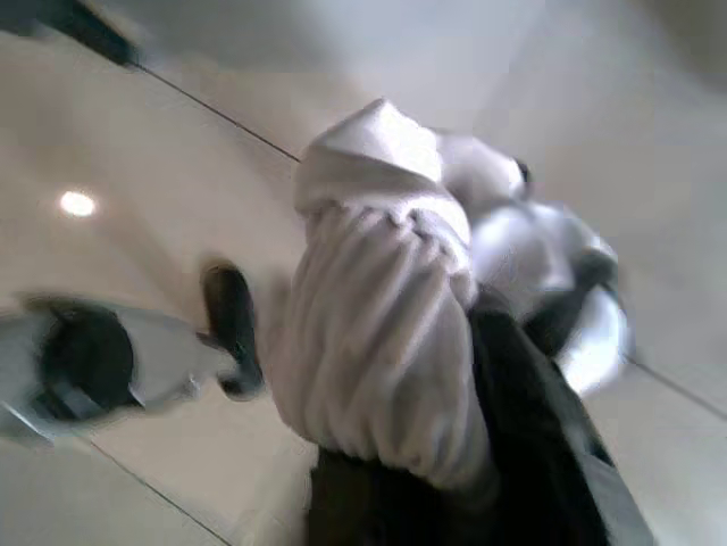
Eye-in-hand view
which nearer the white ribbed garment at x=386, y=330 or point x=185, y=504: white ribbed garment at x=386, y=330
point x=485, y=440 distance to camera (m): 0.061
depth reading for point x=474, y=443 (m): 0.060
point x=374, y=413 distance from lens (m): 0.061
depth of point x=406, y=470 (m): 0.061
